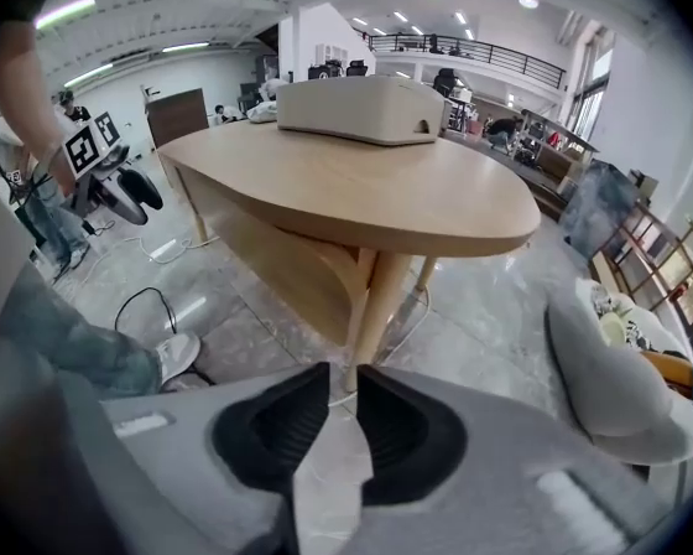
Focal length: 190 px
Which one is closer to the lens, the spot at pixel (182, 205) or the spot at pixel (251, 340), in this image? The spot at pixel (251, 340)
Which one is farther, camera-wise: the spot at pixel (392, 245) or the spot at pixel (312, 126)? The spot at pixel (312, 126)
Say the depth of the spot at pixel (443, 213). (Unit: inches) Roughly is fine. Say it as you would aloud. Four inches
What's the distance to the spot at pixel (322, 126) from the camera position? (Unit: inches) Roughly is fine. Say it as you would aloud. Ten inches
How far from the camera would you say the spot at pixel (417, 180) is? (Unit: inches) Roughly is fine. Say it as you would aloud. Five inches
